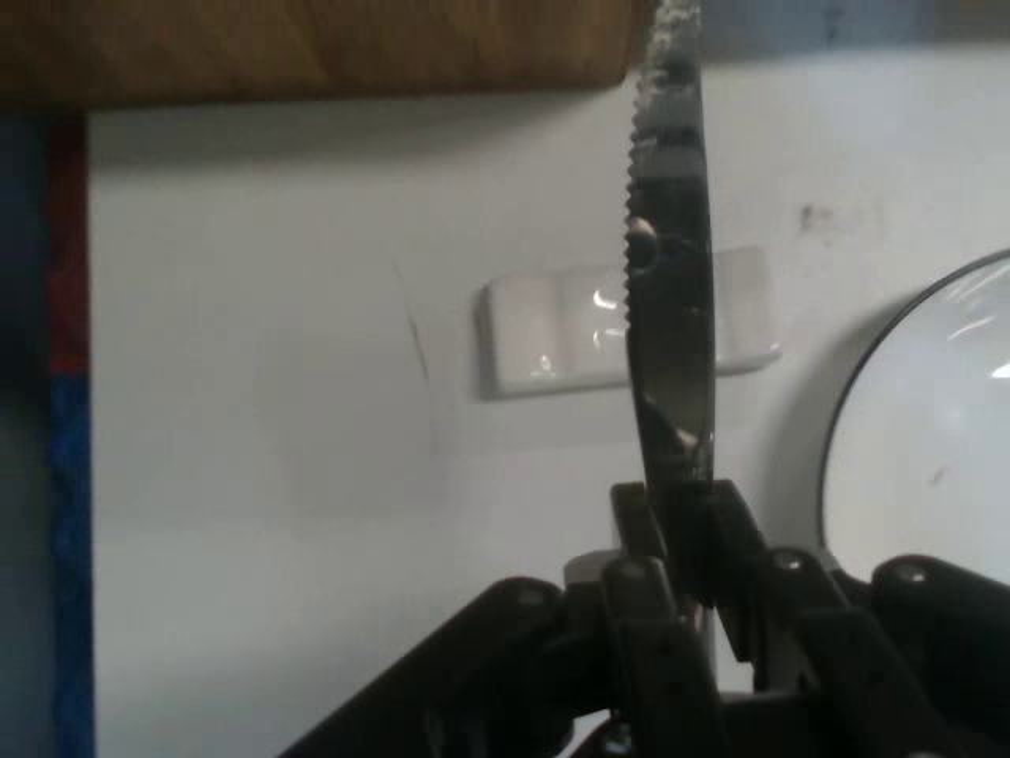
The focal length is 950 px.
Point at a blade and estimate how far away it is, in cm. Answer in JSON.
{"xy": [671, 332], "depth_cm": 17.6}
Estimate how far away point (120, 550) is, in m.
0.366
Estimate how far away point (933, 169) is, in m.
0.366
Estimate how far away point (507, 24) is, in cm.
32.5
